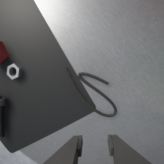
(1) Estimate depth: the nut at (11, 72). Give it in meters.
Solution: The range from the camera to the nut at (11, 72) is 0.305 m.
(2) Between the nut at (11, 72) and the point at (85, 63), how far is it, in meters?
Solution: Straight-line distance, the point at (85, 63) to the nut at (11, 72): 0.174 m.
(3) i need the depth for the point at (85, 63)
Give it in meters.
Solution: In this image, the depth of the point at (85, 63) is roughly 0.299 m.
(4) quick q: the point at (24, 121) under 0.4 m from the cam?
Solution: yes
